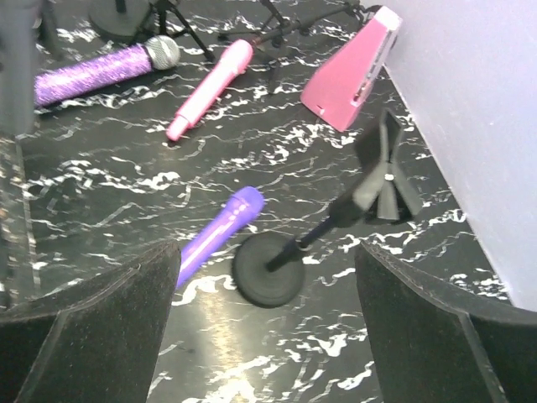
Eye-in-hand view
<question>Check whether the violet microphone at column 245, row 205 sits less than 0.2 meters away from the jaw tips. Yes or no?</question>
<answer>No</answer>
